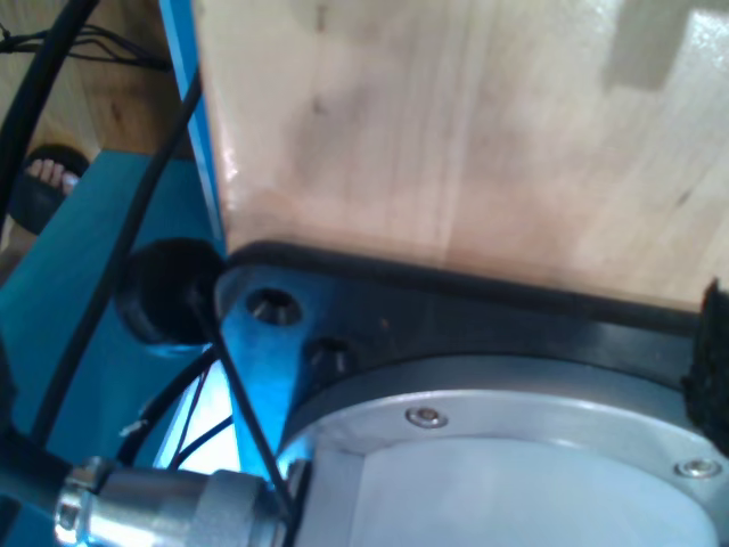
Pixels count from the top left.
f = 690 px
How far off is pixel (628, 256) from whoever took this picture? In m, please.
0.112
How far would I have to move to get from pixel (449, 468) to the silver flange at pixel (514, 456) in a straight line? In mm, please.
13
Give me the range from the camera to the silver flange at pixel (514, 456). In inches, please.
5.3
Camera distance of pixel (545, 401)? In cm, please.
12.9
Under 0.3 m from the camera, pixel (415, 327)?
Yes
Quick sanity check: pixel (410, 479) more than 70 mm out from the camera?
Yes
